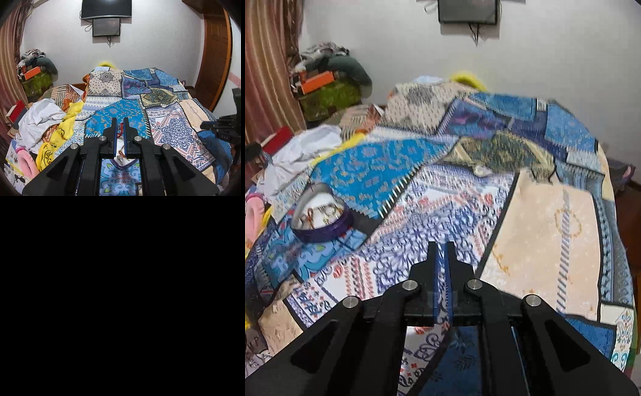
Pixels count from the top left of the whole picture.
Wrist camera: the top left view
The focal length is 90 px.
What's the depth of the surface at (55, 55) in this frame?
115.3 cm.
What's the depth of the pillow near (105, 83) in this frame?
60.3 cm.
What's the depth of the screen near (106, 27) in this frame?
102.2 cm.
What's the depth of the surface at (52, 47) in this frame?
106.0 cm.
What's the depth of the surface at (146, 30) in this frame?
114.4 cm.
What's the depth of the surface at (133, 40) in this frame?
123.8 cm.
